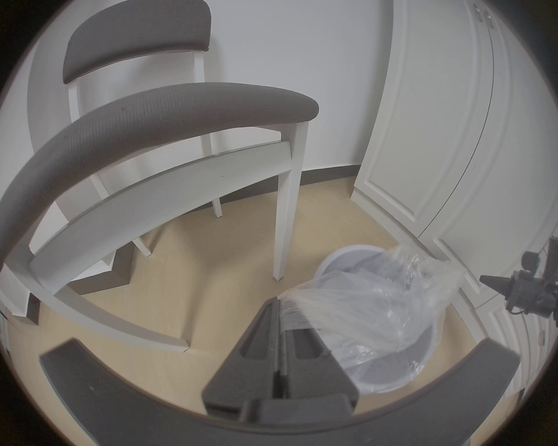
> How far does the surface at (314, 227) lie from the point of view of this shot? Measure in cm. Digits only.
61.3
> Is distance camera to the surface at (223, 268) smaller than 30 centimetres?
no
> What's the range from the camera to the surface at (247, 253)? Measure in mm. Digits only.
503
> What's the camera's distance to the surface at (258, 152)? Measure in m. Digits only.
0.148
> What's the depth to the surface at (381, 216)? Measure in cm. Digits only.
62.9
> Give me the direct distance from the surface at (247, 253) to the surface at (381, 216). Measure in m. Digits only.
0.624
